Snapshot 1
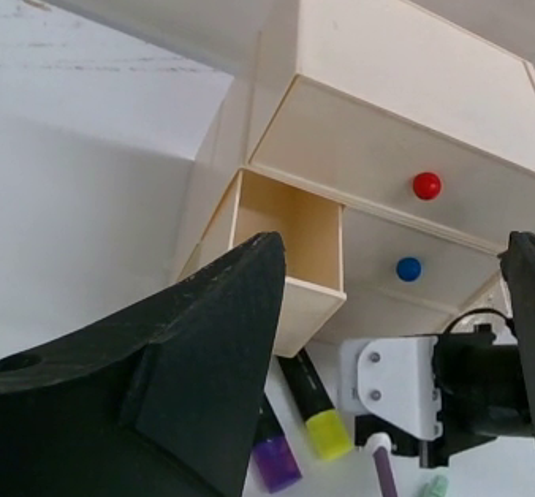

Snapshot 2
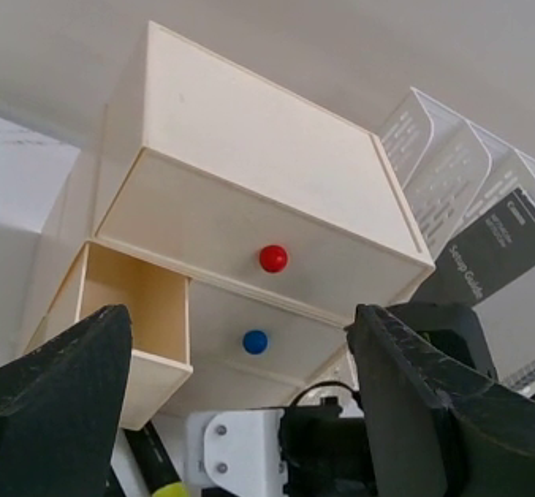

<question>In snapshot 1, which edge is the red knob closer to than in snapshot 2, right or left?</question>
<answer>right</answer>
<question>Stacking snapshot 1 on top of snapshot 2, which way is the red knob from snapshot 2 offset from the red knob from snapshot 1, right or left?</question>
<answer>left</answer>
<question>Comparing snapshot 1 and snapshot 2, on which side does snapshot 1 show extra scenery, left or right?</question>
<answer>left</answer>
